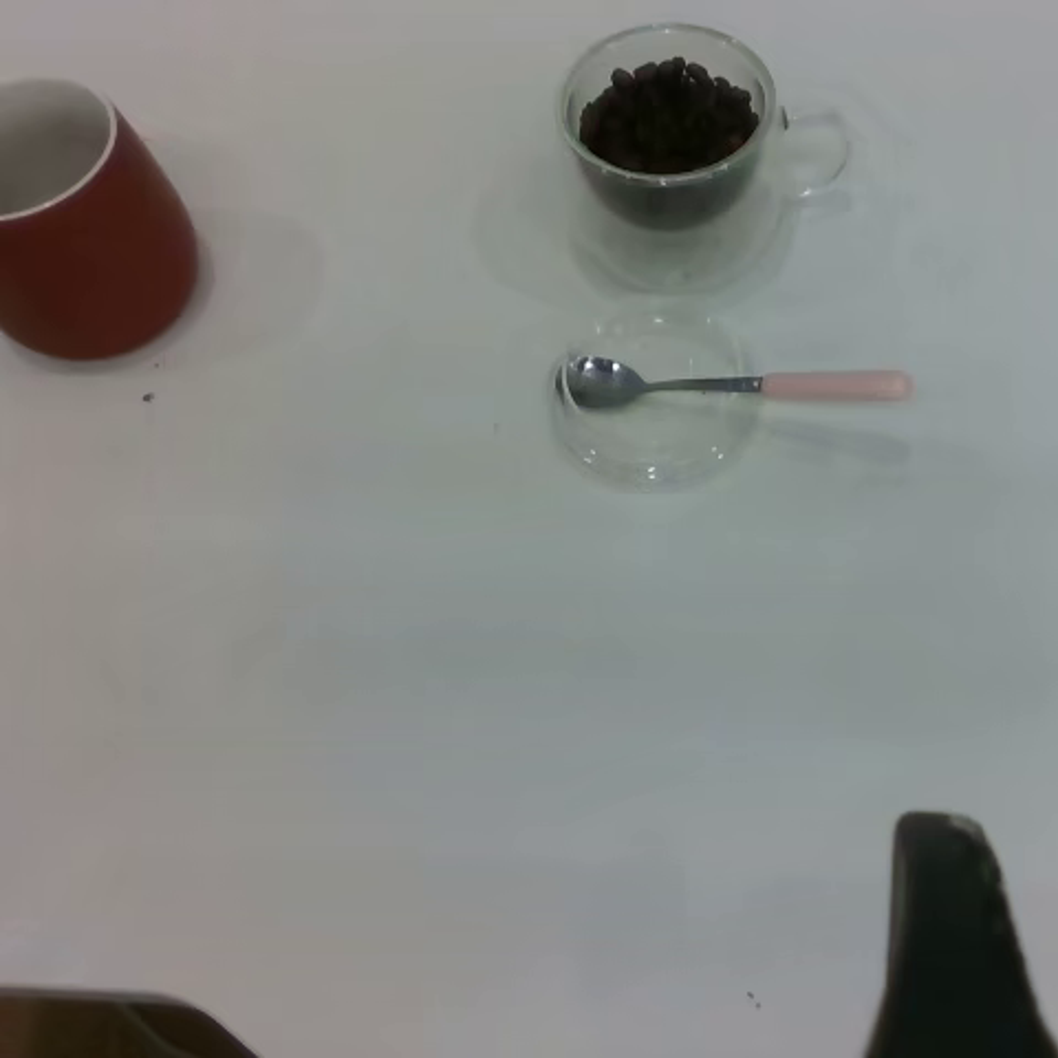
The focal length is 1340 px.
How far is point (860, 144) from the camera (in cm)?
62.2
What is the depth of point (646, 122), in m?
0.543
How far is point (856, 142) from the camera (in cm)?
62.3
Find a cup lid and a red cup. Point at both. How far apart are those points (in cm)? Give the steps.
Cup lid: at (651, 452), depth ≈ 54.2 cm
Red cup: at (78, 232), depth ≈ 50.5 cm
Difference in the image plane ≈ 22.6 cm
Depth difference = 54.2 - 50.5 = 3.7 cm
Straight-line distance = √(difference in the image plane² + depth difference²) = √(22.6² + 3.7²) = 22.9 cm
